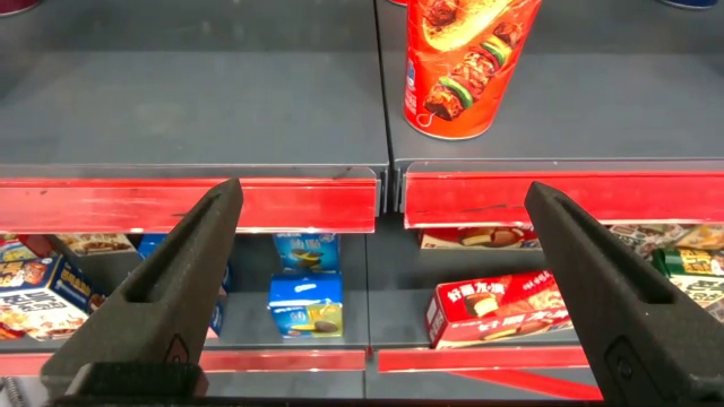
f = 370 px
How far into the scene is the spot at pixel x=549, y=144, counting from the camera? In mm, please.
The spot at pixel x=549, y=144 sits about 253 millimetres away.
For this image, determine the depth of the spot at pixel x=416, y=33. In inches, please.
It's about 8.3 inches away.
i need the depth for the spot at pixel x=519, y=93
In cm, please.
About 28.7 centimetres.
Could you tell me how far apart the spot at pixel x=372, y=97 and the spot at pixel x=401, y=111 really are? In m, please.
About 0.028 metres apart.
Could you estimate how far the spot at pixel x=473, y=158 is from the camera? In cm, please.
The spot at pixel x=473, y=158 sits about 24.5 centimetres away.
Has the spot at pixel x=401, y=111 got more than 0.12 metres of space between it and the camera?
yes
